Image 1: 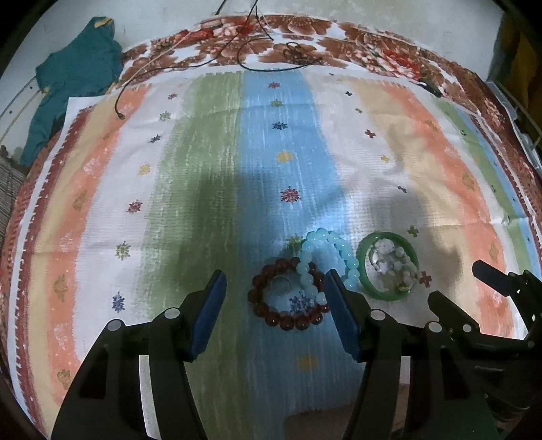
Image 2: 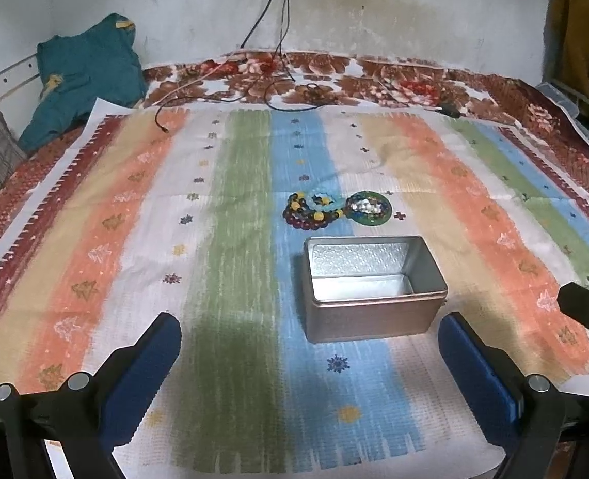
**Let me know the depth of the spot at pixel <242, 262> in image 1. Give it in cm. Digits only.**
18.9

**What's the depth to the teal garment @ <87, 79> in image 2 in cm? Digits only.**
70.6

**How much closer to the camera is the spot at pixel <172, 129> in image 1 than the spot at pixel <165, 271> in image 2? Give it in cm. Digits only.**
11.2

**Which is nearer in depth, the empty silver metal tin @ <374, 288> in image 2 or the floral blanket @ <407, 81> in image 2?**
empty silver metal tin

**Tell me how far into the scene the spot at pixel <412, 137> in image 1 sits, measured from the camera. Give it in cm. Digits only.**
27.7

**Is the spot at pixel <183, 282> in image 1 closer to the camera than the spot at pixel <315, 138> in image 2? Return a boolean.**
True

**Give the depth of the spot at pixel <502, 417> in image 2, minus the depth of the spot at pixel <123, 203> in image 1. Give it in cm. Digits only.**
-15.3

